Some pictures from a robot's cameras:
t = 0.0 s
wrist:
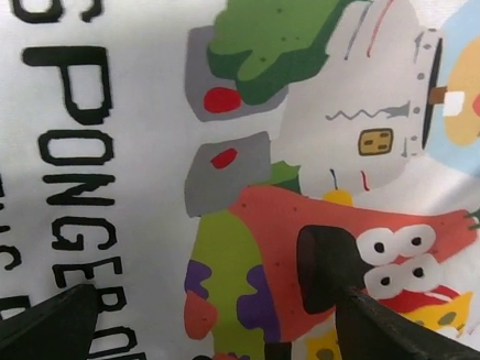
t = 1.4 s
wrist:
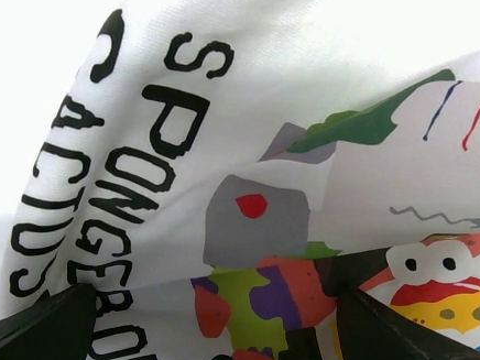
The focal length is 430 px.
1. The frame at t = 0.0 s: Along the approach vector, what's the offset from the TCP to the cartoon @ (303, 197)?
11 mm.
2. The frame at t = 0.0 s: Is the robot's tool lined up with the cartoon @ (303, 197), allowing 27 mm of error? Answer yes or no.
No.
